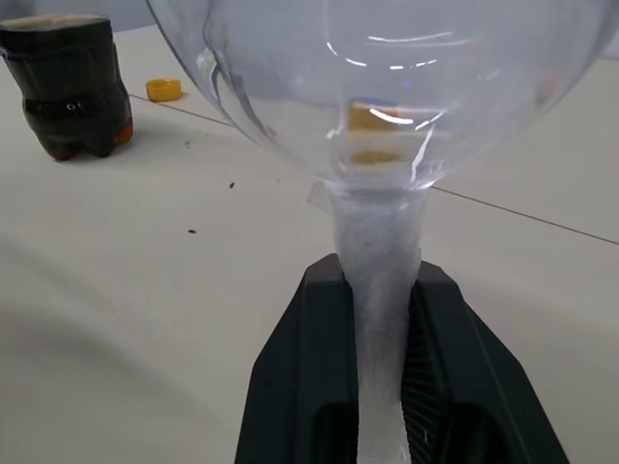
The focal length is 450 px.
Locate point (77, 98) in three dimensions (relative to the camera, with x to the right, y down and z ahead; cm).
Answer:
(-14.7, -8.5, 28.0)

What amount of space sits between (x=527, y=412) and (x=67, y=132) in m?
0.306

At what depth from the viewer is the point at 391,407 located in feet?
0.268

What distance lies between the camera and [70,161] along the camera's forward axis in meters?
0.305

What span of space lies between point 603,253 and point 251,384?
7.97 inches

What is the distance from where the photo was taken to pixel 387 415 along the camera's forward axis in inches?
3.25

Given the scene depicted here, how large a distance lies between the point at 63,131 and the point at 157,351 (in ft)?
0.633

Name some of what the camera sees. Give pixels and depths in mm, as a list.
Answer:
- dark brown drink [70,85]: 275 mm
- small yellow-orange cap [166,88]: 390 mm

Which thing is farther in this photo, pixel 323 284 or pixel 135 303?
pixel 135 303

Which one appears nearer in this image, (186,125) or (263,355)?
(263,355)

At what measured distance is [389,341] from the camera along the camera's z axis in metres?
0.078

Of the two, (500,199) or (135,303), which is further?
(500,199)

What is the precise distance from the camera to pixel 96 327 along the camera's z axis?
0.173m

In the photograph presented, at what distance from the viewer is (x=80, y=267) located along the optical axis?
204 mm

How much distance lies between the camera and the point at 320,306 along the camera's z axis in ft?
0.234

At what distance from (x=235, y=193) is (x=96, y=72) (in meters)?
0.126

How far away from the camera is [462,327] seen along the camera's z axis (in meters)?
0.068

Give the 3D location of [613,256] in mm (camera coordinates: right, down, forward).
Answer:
(143, 11, 201)
